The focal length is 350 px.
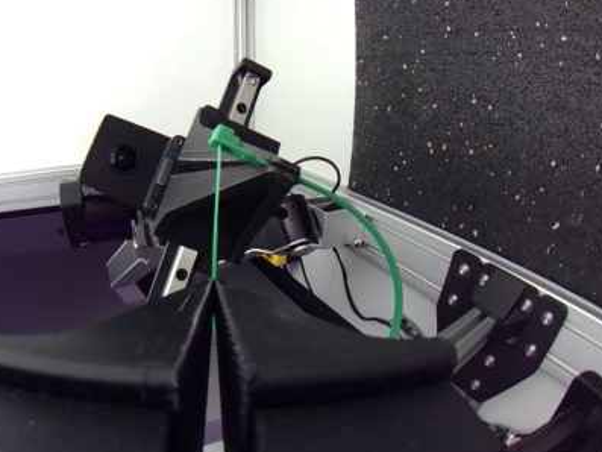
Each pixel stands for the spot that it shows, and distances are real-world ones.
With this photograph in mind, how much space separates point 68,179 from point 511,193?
748 mm

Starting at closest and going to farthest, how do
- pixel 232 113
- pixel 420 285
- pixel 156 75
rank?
pixel 232 113, pixel 420 285, pixel 156 75

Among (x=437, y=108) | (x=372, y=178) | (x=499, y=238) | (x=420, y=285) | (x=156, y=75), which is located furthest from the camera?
(x=156, y=75)

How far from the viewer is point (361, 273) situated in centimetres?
56.5

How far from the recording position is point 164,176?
17.8cm

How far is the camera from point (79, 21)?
0.512 meters

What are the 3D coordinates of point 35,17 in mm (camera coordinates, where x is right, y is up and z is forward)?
(-519, 431, 451)

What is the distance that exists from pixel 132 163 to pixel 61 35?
0.611 meters

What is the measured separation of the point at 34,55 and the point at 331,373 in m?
0.780

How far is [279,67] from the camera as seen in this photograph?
66.1 centimetres

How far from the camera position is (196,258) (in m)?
0.177

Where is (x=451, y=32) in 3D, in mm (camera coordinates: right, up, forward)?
(192, 216, 336)

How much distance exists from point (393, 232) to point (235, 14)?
0.616 meters

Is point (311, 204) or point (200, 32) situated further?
point (200, 32)

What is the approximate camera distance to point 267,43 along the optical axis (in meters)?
0.676

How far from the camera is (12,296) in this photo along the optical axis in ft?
5.470

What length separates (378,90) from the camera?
1.495 ft

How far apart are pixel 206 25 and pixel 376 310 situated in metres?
0.692

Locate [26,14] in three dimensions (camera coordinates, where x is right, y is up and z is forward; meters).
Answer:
(-0.536, 0.437, 0.435)

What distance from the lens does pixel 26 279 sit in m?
1.866

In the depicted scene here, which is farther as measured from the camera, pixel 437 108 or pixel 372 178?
pixel 372 178

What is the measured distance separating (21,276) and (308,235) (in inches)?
97.00

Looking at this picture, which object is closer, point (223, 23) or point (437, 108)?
point (437, 108)
